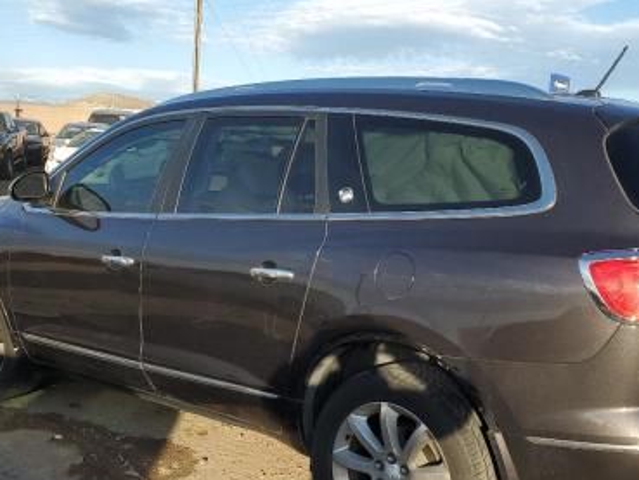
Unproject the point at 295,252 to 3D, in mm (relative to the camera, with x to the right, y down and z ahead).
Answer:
(-94, 49, 3445)

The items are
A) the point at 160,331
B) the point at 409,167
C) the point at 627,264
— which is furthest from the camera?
the point at 160,331

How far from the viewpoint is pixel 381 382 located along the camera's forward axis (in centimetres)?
312

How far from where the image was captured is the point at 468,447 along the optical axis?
290cm

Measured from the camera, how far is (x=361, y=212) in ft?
11.0

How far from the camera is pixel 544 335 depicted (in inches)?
108

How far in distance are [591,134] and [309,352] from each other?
1.33 meters

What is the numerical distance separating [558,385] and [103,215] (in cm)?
254

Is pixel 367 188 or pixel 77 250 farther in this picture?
pixel 77 250

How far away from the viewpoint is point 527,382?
9.11ft

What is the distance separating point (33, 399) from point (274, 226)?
2.47 meters

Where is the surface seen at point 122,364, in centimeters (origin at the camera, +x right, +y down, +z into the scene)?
(-95, 60, 426)

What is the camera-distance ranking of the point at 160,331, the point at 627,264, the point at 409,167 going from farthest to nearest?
the point at 160,331
the point at 409,167
the point at 627,264

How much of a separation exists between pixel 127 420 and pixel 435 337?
254cm

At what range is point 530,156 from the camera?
9.85 ft

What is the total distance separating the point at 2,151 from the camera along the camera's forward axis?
72.0 feet

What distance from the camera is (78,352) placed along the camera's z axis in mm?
4514

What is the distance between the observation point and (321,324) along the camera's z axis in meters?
3.31

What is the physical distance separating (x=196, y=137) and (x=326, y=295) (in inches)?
47.8

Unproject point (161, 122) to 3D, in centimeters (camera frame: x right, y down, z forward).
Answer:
(-76, -57, 434)

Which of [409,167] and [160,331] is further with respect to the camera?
[160,331]

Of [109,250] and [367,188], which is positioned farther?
[109,250]

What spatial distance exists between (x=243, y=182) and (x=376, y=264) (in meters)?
0.93
